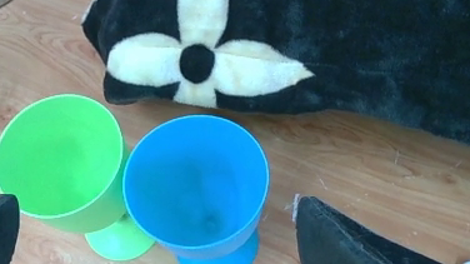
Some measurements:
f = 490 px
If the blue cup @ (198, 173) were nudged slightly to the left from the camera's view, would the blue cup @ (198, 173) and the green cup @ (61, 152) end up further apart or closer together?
closer together
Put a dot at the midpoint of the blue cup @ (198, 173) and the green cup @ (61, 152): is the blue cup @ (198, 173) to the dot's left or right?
right
